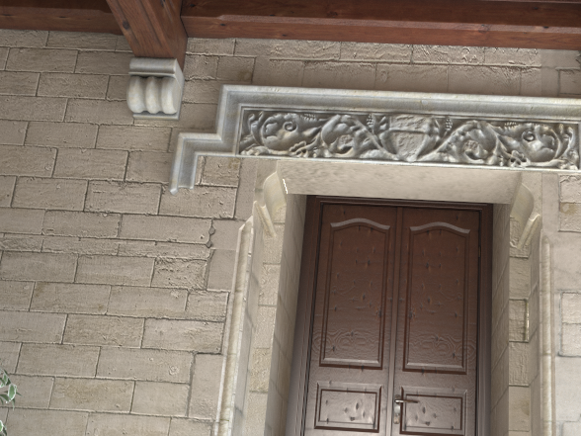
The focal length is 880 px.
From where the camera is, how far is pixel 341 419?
471 cm

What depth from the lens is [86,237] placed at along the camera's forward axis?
394 centimetres

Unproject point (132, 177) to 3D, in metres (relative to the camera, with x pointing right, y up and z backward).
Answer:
(-0.71, 0.18, -4.02)

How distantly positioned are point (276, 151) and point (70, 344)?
1213mm

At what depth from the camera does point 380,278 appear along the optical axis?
16.3 feet

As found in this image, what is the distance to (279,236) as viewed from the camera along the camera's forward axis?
4.26 meters

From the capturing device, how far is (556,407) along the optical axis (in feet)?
11.3

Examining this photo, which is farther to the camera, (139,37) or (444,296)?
(444,296)

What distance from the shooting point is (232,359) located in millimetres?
3681

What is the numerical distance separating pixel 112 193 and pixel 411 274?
182 centimetres

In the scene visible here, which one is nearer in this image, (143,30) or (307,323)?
(143,30)

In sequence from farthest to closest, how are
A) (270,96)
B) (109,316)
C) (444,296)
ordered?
(444,296)
(270,96)
(109,316)

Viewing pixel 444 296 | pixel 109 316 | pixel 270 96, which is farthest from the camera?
pixel 444 296

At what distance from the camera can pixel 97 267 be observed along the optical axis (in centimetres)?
389

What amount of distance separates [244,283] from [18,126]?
1.33 meters

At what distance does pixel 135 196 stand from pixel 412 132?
1.27m

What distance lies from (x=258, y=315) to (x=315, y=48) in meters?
1.29

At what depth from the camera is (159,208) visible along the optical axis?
3958 mm

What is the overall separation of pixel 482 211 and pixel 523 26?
1.40 m

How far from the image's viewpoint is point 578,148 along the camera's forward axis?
383 centimetres

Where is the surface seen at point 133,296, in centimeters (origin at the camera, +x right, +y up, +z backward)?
(-67, -34, -382)

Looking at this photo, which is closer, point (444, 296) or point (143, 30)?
point (143, 30)

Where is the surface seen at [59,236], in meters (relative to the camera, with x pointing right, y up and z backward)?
(-1.01, -0.08, -3.96)
